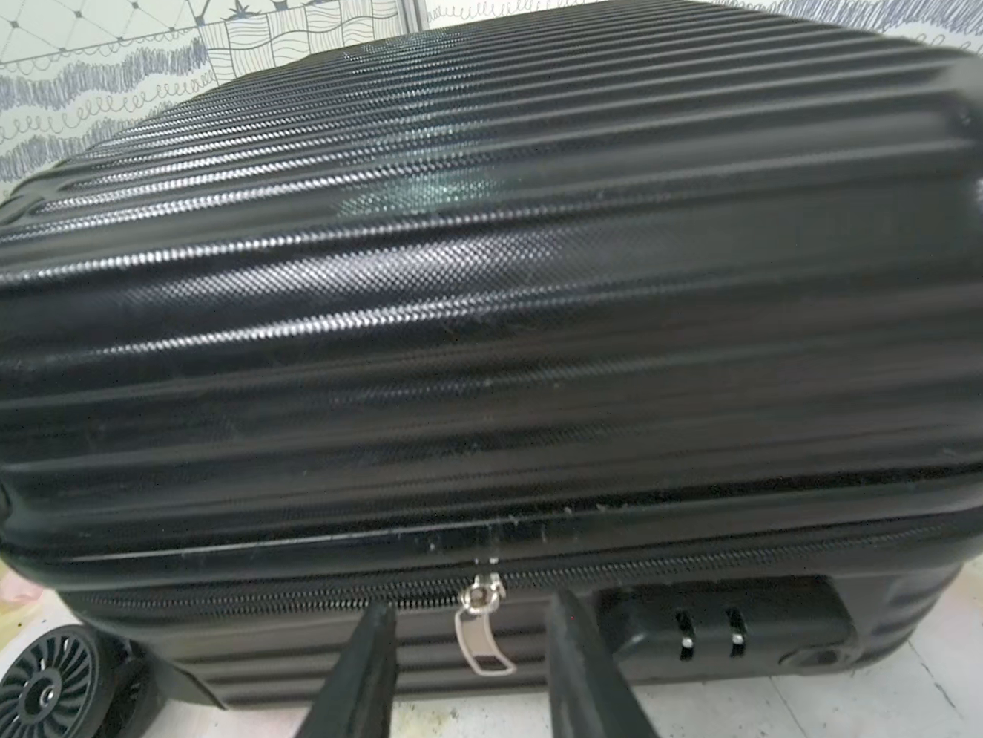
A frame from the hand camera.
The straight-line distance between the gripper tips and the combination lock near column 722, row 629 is one hundred twelve millimetres.
